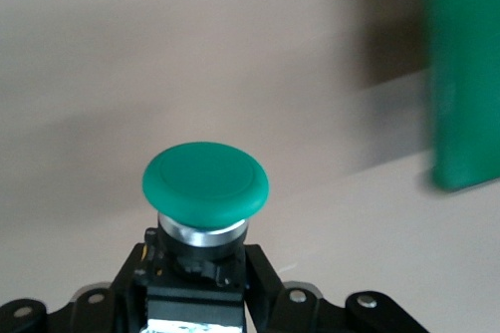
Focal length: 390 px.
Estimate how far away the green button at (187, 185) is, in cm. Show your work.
Actual span ≈ 3.8 cm
Endpoints: (142, 185), (268, 185)
Span in pixels = 268 − 142 = 126 px
Depth = focal length × actual span / span in pixels = 390 × 3.8 / 126 = 11.8 cm
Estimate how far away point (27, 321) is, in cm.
10.3
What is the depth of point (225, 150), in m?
0.130
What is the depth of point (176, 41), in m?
0.240
